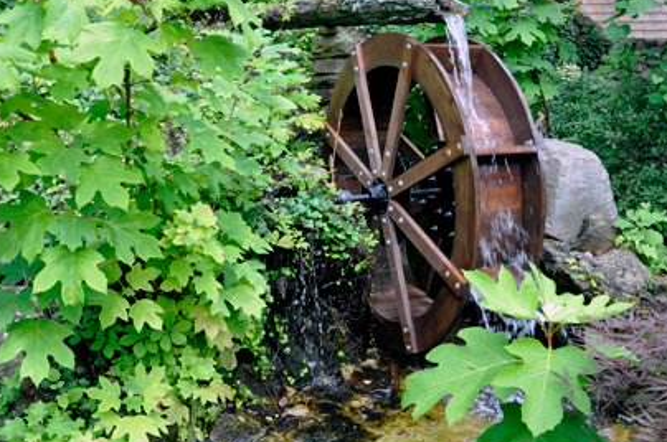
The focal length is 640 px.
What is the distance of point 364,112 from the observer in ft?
15.7

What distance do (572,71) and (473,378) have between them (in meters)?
5.33

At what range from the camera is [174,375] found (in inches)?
122

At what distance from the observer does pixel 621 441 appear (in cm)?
332

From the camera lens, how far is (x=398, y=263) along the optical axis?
4.53 m

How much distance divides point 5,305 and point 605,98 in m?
5.69

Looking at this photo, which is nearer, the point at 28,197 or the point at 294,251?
the point at 28,197

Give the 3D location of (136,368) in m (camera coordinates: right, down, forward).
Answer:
(-0.89, 0.67, 2.95)

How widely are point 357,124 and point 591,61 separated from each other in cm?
507

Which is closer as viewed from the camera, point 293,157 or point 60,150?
point 60,150

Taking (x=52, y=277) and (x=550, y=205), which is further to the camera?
(x=550, y=205)

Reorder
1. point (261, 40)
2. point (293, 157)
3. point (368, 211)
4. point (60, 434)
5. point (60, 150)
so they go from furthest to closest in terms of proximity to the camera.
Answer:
point (368, 211)
point (293, 157)
point (261, 40)
point (60, 434)
point (60, 150)

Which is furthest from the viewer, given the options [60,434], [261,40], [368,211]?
[368,211]

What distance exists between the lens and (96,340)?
3.01m

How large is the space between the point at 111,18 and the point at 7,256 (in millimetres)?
942

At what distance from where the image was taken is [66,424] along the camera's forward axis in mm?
2812

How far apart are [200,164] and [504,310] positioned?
185cm

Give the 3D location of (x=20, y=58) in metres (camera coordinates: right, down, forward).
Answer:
(-0.90, -0.47, 1.94)

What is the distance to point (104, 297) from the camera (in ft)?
8.93

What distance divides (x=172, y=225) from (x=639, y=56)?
489 cm

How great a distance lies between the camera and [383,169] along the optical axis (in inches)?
184

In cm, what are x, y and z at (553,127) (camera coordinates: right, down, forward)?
(227, -96, 650)

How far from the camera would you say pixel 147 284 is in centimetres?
288
